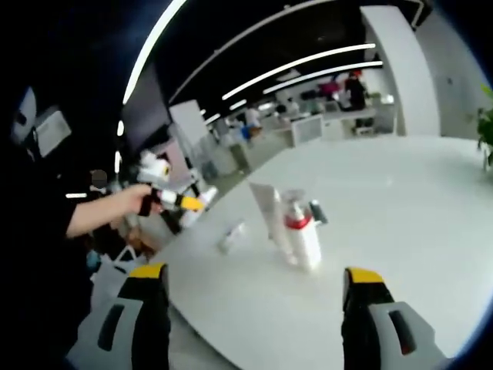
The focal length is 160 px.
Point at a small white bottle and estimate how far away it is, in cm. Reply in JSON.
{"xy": [300, 227], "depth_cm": 23.7}
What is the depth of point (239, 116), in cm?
543.3
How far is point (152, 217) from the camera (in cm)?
160.4
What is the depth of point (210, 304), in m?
0.28
